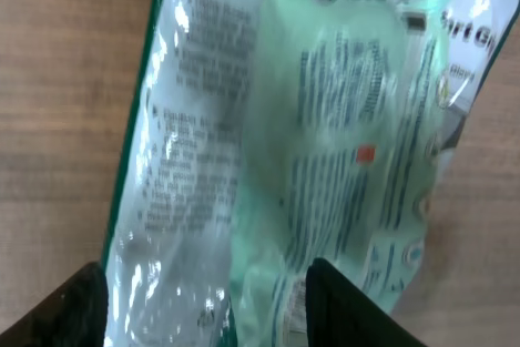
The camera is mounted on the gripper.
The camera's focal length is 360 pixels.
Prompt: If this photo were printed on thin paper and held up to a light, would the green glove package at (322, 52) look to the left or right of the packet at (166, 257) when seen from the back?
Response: Left.

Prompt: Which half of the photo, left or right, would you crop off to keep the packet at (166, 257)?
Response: Right.

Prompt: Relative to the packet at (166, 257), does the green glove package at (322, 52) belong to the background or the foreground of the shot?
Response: The foreground.

